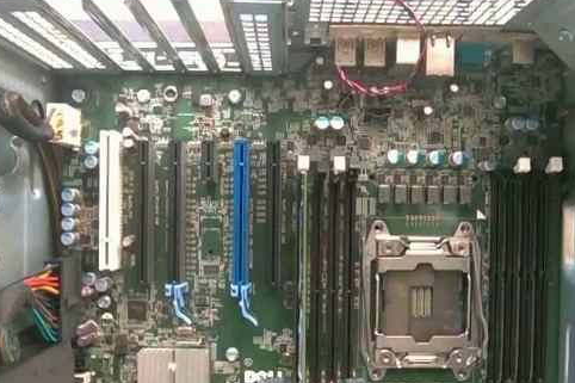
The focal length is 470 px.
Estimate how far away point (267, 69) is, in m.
0.288
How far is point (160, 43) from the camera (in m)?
0.248
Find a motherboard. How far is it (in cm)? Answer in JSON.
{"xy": [300, 230], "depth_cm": 30.0}
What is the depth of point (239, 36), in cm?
23.3
